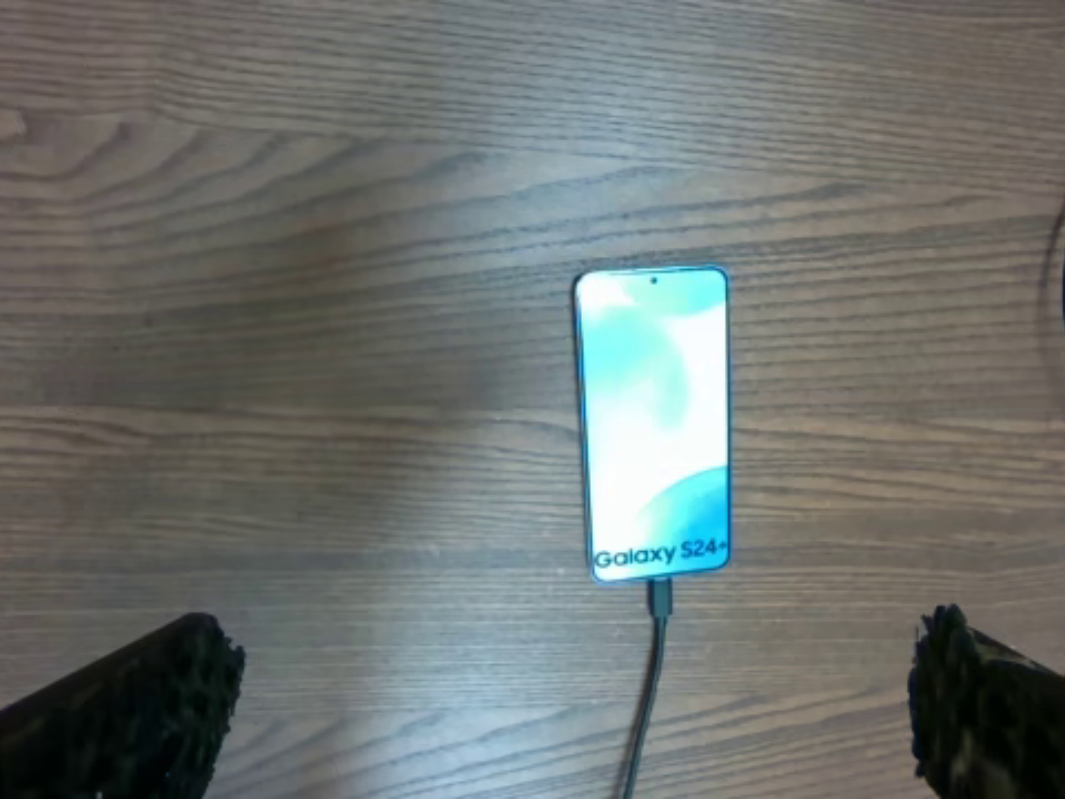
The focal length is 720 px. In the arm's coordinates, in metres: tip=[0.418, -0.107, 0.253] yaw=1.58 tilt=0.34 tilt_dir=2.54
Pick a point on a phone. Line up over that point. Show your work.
Phone: pixel (653, 311)
Where the gripper would land: (474, 373)
Error right in the picture ≈ 0.084 m
Error up in the picture ≈ 0.030 m
Picture right, in the arm's axes = (cos(yaw), sin(yaw)) = (cos(1.58), sin(1.58)) = (-0.009, 1.000)
Picture up, in the arm's axes = (-sin(yaw), cos(yaw)) = (-1.000, -0.009)
Move = error right · picture right + error up · picture up = 0.084 · (-0.009, 1.000) + 0.030 · (-1.000, -0.009) = (-0.031, 0.084) m
New position = tip + move = (0.418, -0.107) + (-0.031, 0.084) = (0.387, -0.023) m
Length of the move = √((-0.031)² + 0.084²) = 0.090 m
Lined up to begin with (within 0.02 m)? 0.090 ≥ 0.02, so no
